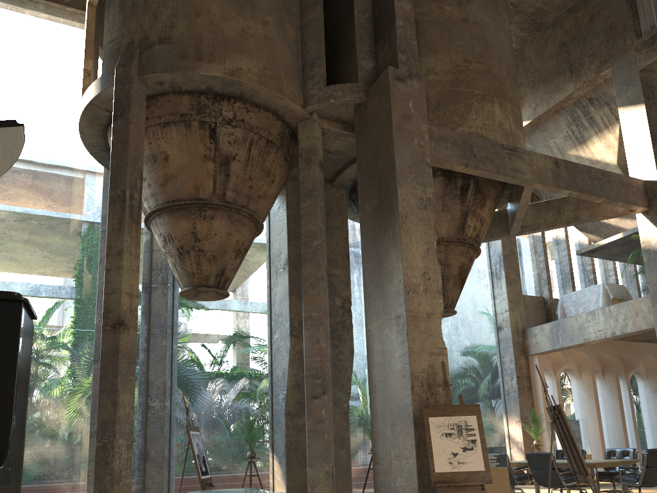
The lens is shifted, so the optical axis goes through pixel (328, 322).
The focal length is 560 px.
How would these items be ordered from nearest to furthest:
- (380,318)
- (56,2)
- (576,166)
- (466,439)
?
(466,439) → (380,318) → (576,166) → (56,2)

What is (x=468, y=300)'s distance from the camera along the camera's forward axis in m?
60.1

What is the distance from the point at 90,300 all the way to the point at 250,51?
38.7 meters

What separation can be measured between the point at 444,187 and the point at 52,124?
2071 cm

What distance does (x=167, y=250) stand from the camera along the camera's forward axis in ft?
30.1

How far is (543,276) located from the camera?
53.0 ft

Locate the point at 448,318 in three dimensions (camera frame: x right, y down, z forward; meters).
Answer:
(12.50, -0.42, 58.59)

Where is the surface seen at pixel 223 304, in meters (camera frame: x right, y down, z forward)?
(-8.90, -1.54, 47.84)

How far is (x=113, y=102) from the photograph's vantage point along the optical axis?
8577 mm

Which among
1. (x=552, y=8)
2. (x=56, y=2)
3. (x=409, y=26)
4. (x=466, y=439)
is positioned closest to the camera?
(x=466, y=439)

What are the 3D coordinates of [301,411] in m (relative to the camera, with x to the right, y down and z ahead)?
(-0.50, 1.66, 10.59)

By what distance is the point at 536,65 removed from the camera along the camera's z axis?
1493 cm

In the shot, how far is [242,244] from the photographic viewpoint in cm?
936

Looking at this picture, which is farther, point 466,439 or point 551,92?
point 551,92

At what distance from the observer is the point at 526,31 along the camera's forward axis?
48.6ft

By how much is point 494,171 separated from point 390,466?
18.4 ft

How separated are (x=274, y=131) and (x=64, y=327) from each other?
41.1 m

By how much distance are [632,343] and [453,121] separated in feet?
34.0

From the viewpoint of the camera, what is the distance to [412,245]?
7.69 metres

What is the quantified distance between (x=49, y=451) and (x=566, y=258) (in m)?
33.2

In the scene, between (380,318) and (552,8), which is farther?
(552,8)

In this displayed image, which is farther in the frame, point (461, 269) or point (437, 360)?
point (461, 269)

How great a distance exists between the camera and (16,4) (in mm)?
36291
